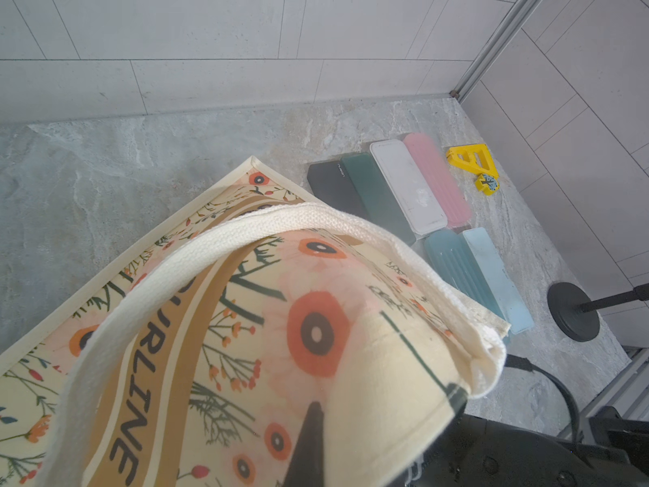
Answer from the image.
which is nearer, the point at (11,247) or the point at (629,44)
The point at (11,247)
Camera-wise, the point at (599,352) or the point at (532,17), which is closer?
The point at (599,352)
Find which of the point at (628,185) and the point at (101,22) lies farther from the camera.
The point at (628,185)
Can you tell how far the point at (633,25) is from the camera?
535 millimeters
Next, the distance between the point at (11,247) and the point at (633,25).
1069 millimeters
